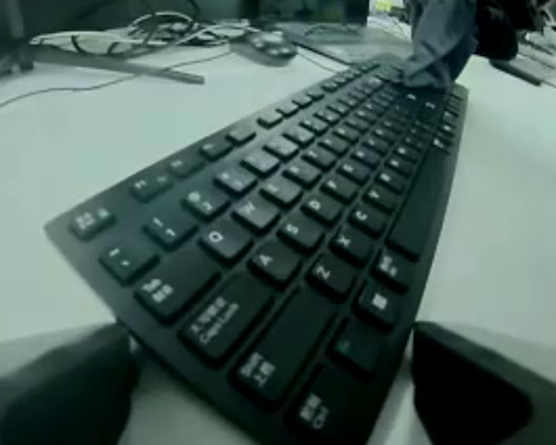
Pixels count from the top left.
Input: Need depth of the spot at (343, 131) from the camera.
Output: Roughly 19.2 centimeters.
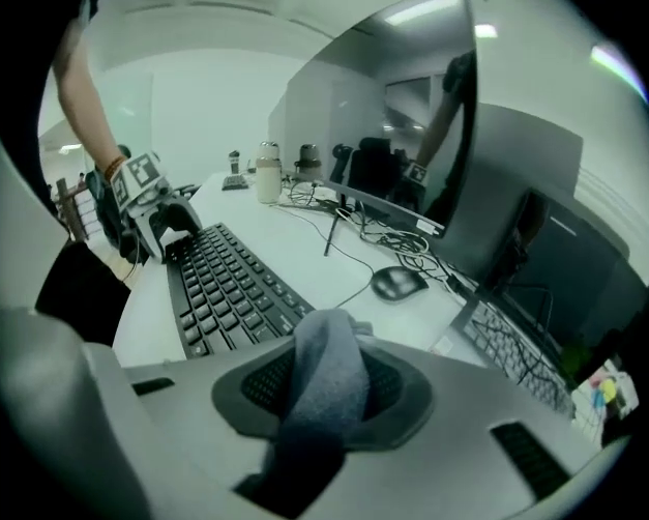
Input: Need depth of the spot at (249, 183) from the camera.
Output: Roughly 83.5 centimeters.
